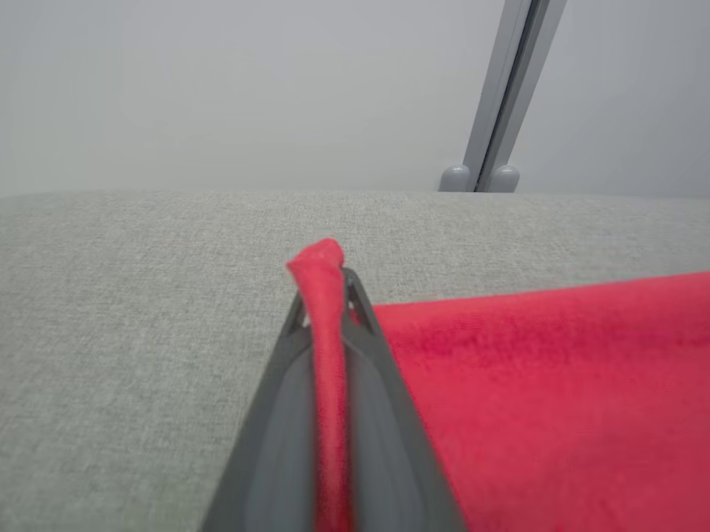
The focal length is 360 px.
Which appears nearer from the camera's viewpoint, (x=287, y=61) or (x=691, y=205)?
(x=691, y=205)

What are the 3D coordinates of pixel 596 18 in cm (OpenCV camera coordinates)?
(26.8, -27.6, 38.8)

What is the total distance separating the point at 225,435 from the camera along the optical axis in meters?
0.120

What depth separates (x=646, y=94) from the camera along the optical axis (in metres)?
0.442

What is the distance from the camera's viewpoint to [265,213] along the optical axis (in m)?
0.227

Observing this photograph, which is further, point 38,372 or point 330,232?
point 330,232

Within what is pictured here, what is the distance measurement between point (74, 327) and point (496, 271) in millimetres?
197

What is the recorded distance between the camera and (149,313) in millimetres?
159

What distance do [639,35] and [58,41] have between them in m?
0.683

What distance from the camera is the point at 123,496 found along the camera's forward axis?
10.6 centimetres

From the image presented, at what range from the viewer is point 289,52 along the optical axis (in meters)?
0.411

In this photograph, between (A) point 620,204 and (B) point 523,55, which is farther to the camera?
(B) point 523,55

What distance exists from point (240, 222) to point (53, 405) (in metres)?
0.128

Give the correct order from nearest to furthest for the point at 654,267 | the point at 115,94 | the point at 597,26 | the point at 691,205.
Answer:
the point at 654,267
the point at 691,205
the point at 597,26
the point at 115,94

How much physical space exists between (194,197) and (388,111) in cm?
30.2

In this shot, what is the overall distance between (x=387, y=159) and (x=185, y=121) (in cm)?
28.1

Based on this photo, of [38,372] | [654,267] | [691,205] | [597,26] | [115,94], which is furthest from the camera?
[115,94]

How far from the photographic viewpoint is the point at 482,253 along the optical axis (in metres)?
0.194

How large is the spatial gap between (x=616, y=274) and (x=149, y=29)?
50.9cm

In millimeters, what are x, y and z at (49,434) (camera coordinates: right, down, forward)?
(-105, 58, 118)

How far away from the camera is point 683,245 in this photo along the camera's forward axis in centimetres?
20.5

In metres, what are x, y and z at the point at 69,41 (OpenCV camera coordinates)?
(-0.346, -0.272, 0.400)

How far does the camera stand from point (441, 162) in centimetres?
51.0
